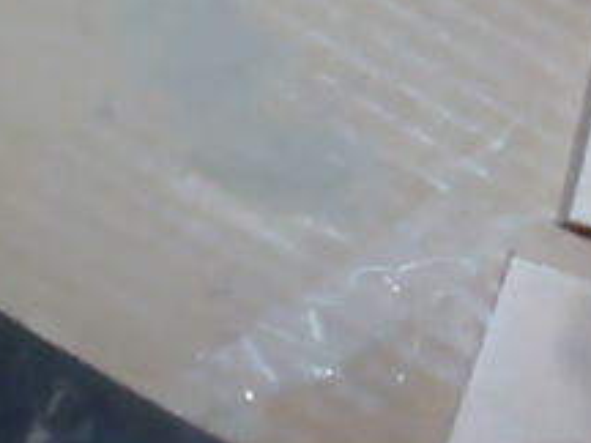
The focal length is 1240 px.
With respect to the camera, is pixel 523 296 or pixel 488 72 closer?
pixel 523 296

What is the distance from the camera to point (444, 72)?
0.981 feet

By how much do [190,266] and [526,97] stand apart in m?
0.091

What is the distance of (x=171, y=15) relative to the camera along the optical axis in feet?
1.018

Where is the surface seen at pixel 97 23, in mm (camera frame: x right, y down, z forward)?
(-47, -48, 314)

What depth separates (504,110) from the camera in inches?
11.67

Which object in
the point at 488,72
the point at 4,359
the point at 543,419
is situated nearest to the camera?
the point at 543,419

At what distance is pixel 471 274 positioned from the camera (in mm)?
298

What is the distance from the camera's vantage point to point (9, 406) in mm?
322

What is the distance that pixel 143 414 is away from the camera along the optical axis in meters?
0.315

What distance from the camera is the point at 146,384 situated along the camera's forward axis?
0.314 metres

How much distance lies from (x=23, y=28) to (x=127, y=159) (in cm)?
4.1

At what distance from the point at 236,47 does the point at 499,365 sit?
0.109m

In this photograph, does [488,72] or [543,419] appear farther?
[488,72]

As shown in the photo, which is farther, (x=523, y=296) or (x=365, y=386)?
(x=365, y=386)

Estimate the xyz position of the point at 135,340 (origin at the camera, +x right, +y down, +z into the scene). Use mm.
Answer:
(-38, 29, 313)

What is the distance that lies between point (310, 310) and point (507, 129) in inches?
2.55

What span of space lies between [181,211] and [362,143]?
47mm

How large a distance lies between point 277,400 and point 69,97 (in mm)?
89

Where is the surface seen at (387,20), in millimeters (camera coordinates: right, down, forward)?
(22, -49, 301)

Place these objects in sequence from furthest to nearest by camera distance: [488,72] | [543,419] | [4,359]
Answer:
[4,359]
[488,72]
[543,419]

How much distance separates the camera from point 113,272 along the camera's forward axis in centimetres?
31.3

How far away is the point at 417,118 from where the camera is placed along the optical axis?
30.0 centimetres
